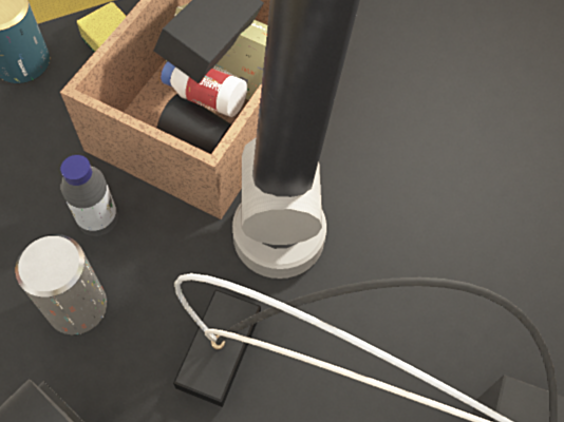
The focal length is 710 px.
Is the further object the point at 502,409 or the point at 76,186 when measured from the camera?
the point at 76,186

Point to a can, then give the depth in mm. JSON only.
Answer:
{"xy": [8, 34], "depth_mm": 844}

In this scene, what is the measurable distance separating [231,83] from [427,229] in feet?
0.937

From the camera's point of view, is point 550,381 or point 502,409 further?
point 502,409

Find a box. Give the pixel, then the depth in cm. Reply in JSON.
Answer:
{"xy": [207, 26], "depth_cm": 79.5}

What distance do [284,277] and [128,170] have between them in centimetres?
23.6

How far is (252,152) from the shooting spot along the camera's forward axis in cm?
71.8

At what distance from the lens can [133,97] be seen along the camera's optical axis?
35.96 inches

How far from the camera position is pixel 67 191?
750mm

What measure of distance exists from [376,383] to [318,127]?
20.9cm

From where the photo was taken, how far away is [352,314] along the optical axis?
0.789 meters

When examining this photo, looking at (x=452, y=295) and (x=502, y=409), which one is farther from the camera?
(x=452, y=295)

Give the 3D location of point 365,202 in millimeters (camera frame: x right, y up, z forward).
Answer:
(101, 11, 856)

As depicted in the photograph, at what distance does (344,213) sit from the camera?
2.782ft

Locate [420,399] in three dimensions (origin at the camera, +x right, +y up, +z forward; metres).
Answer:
(0.101, -0.136, 0.521)

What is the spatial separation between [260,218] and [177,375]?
0.185 m

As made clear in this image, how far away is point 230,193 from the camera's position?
0.830 meters

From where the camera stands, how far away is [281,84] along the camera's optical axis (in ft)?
1.760

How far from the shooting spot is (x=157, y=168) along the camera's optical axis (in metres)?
0.811

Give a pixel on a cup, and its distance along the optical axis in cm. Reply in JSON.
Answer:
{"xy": [192, 123], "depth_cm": 82.7}
